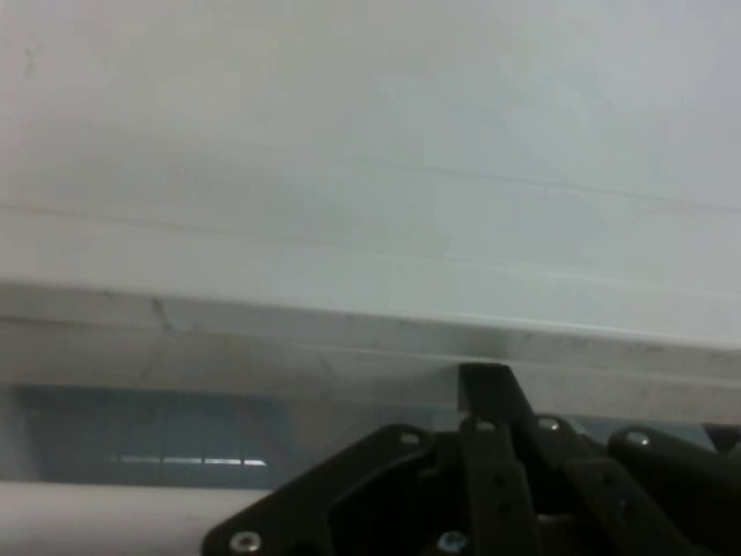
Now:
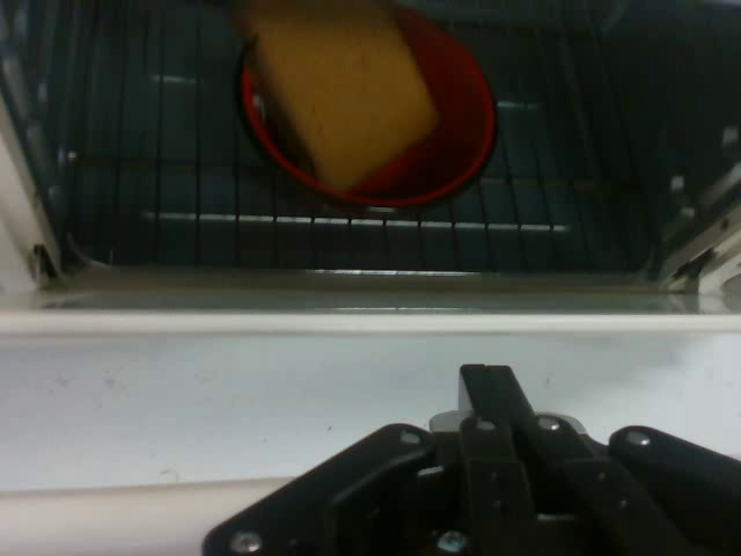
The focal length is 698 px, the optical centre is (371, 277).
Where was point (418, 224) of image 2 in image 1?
hidden
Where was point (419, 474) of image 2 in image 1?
moved
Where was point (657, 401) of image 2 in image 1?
out of view
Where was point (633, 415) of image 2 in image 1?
out of view
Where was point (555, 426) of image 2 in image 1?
on the gripper
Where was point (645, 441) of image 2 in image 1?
on the gripper
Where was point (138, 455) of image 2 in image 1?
out of view
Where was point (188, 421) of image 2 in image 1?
out of view
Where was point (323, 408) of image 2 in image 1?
out of view
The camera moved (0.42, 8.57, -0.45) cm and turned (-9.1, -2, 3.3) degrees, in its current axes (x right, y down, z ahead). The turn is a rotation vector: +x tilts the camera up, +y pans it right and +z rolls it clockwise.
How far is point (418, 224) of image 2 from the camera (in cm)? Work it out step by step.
In image 1: hidden, so can't triangulate
Estimated depth ≈ 49.6 cm
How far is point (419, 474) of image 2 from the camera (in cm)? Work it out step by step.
In image 1: it moved, so can't triangulate
Estimated depth ≈ 12.9 cm
